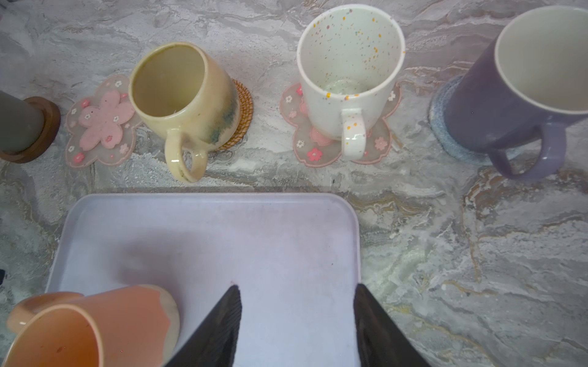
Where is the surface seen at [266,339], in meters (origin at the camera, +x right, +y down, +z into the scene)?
(-0.029, 0.156, 0.216)

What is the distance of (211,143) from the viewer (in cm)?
23.1

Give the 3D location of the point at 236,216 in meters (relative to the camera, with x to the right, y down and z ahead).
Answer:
(-0.071, 0.042, 0.254)

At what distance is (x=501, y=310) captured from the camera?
0.636 ft

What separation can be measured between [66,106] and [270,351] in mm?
481

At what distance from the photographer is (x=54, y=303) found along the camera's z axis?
195 millimetres

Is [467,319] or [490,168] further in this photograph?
[490,168]

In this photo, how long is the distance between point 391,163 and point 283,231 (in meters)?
0.15

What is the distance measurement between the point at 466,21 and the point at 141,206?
0.49 metres

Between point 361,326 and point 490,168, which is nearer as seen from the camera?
point 361,326

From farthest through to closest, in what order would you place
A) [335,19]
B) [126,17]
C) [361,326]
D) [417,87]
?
1. [126,17]
2. [417,87]
3. [335,19]
4. [361,326]

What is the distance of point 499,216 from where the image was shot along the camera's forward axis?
0.698 feet

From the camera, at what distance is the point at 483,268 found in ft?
0.67

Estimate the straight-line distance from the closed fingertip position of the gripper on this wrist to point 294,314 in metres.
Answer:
0.15

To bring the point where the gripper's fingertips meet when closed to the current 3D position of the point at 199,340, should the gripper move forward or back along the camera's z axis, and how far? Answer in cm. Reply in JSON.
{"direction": "back", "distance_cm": 3.0}

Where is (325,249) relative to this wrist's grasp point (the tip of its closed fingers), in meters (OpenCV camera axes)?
(0.033, 0.020, 0.133)

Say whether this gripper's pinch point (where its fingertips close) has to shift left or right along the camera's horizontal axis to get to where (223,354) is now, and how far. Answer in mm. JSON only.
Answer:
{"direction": "left", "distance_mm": 28}

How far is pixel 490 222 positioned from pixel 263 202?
24.4 centimetres

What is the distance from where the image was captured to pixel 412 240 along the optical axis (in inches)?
8.66

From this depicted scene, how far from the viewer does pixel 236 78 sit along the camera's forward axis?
308mm

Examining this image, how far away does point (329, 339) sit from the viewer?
207 mm

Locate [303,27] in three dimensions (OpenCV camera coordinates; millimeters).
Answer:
(14, -217, 313)

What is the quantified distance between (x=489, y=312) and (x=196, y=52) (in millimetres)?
369

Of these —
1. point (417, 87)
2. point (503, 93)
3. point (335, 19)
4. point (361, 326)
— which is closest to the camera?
point (361, 326)

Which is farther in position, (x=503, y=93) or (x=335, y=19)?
(x=335, y=19)

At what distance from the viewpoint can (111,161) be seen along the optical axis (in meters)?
0.31

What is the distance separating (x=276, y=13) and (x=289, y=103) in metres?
0.16
